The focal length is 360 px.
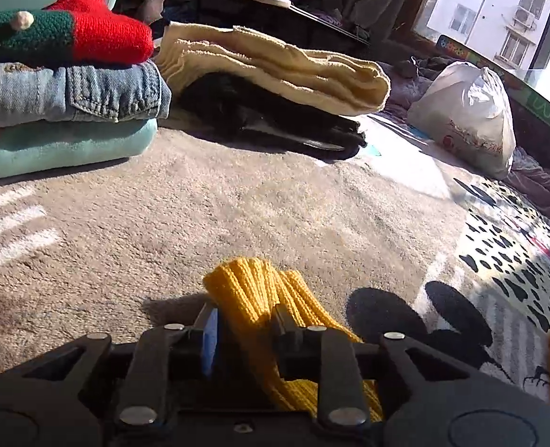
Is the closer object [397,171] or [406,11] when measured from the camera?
[397,171]

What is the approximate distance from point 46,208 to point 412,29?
5.994 feet

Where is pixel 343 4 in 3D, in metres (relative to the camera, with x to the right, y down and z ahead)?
(0.372, -1.111, 1.537)

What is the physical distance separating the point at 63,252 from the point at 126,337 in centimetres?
6.0

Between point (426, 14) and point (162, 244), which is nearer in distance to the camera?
point (162, 244)

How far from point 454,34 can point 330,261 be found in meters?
1.75

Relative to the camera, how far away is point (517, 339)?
259 millimetres

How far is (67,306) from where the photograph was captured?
13.5 centimetres

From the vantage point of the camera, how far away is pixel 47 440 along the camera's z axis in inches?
1.71

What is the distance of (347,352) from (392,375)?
0.01 meters

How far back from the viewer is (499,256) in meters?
0.41

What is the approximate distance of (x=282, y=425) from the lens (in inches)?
2.36

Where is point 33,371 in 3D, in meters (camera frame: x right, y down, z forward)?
(-0.055, 0.034, 0.062)

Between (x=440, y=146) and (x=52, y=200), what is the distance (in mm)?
972

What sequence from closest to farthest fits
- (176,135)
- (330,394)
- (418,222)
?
(330,394) < (176,135) < (418,222)

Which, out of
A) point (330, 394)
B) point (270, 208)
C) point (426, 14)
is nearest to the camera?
point (330, 394)

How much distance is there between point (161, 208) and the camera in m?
0.22

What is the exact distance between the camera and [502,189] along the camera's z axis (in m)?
0.86

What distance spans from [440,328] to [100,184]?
25.6 centimetres

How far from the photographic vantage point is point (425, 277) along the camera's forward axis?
0.28 meters

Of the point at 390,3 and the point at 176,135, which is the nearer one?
the point at 176,135

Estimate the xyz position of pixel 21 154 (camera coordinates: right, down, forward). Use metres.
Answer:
(-0.152, -0.044, 0.172)

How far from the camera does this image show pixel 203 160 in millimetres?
292
